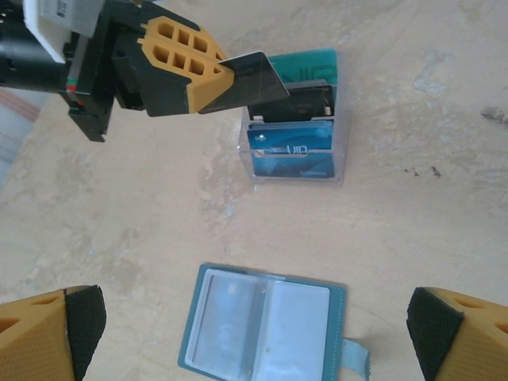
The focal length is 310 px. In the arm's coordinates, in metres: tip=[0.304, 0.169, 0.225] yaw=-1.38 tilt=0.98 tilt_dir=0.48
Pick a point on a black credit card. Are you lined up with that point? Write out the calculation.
Black credit card: pixel (258, 83)
Going straight down, the gripper lands at: (354, 326)
Offset right in the image ≈ -0.027 m
Offset up in the image ≈ 0.160 m
Image right, in the arm's axes = (cos(yaw), sin(yaw)) = (cos(-1.38), sin(-1.38)) = (0.190, -0.982)
Image up, in the arm's axes = (-sin(yaw), cos(yaw)) = (0.982, 0.190)
Move = offset right · image right + offset up · image up = -0.027 · (0.190, -0.982) + 0.160 · (0.982, 0.190) = (0.152, 0.057) m
Target = tip + move = (0.304, 0.169) + (0.152, 0.057) = (0.456, 0.226) m
Length of the move = √(0.152² + 0.057²) = 0.162 m
Lined up (within 0.02 m)? 0.162 ≥ 0.02, so no
